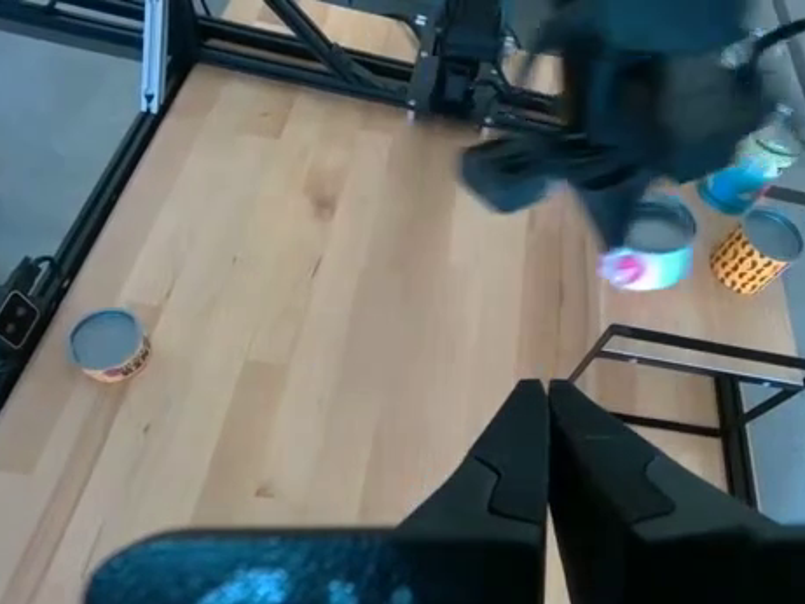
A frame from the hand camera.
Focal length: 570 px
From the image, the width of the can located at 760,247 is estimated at 6 centimetres.
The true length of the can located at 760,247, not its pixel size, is 8 centimetres.
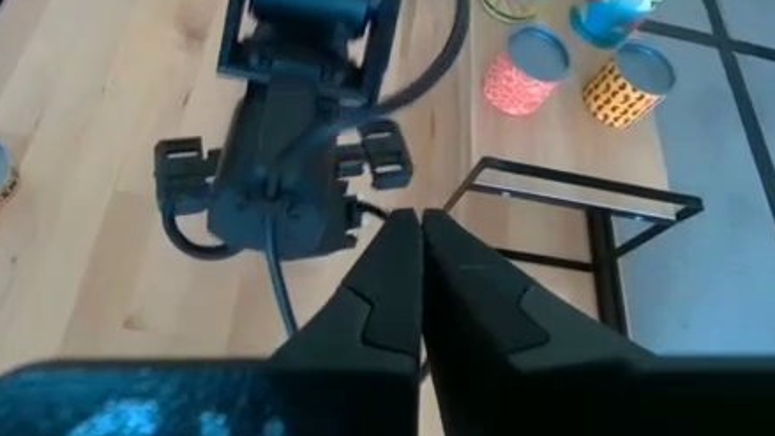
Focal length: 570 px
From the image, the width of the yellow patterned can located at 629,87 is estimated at 6 centimetres.
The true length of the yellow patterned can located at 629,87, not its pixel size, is 8 centimetres.
